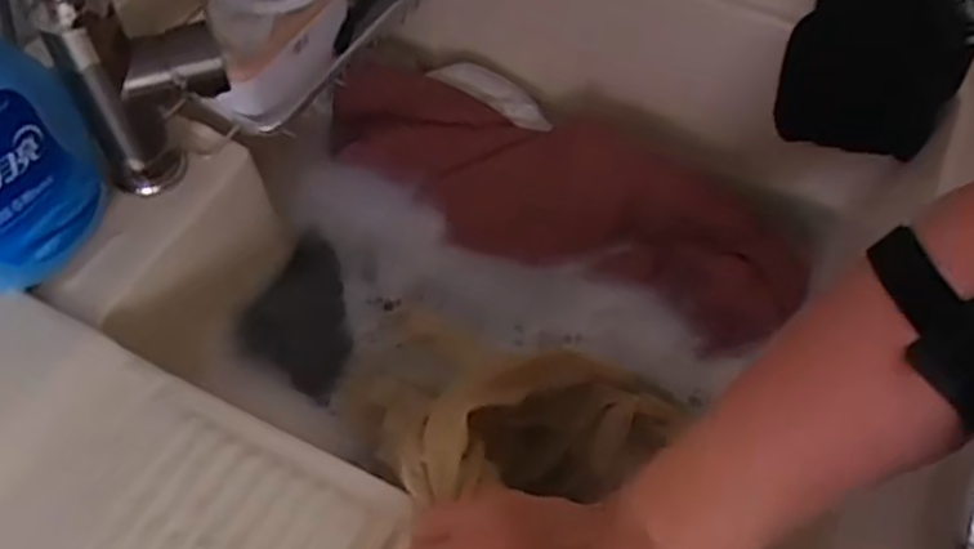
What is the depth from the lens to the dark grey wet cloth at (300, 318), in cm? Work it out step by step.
Edge pixels: (326, 242), (247, 355)
True size parallel to the image plane ≈ 10.0 cm
Apparent size = √((326 − 247)² + (355 − 242)²) = 138 px
Focal length ≈ 820 px
Distance = focal length × true size ÷ apparent size = 820 × 10.0 ÷ 138 = 59.4 cm
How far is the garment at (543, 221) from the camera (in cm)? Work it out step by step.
Edge pixels: (333, 98), (803, 299)
True size parallel to the image plane ≈ 41.1 cm
Apparent size = √((803 − 333)² + (299 − 98)²) = 511 px
Distance = focal length × true size ÷ apparent size = 820 × 41.1 ÷ 511 = 66.0 cm
